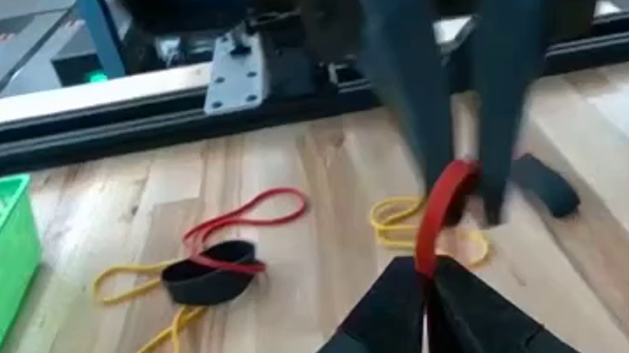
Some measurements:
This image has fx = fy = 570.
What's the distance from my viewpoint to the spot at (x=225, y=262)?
Approximately 34.3cm.

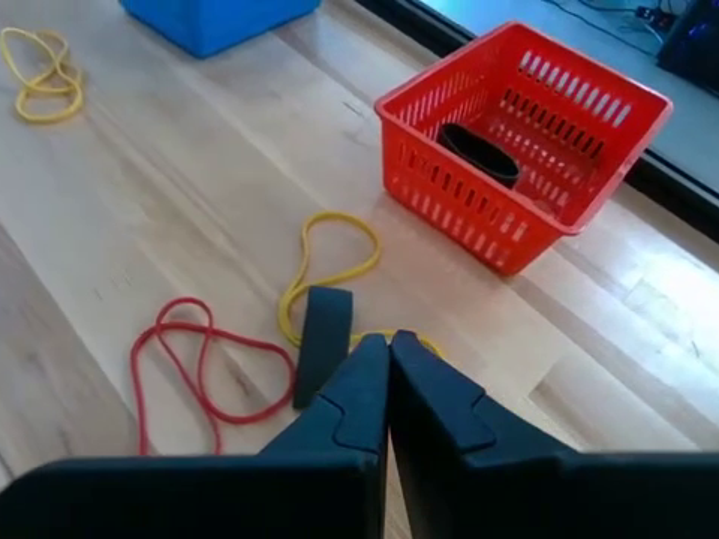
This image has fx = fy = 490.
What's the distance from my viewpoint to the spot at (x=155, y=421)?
Approximately 18.6cm.

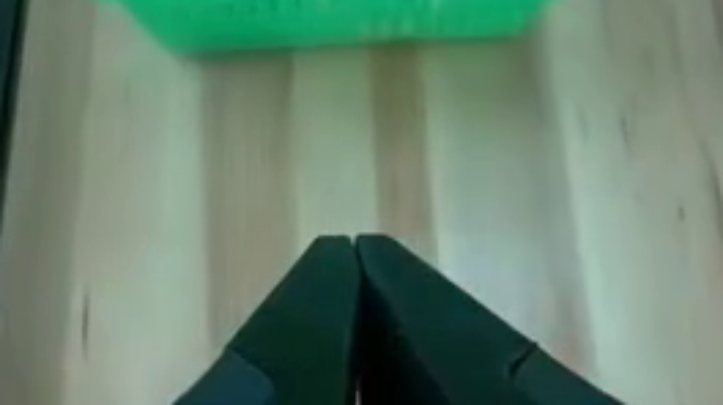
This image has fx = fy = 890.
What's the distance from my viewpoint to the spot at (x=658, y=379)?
Approximately 26.2cm.

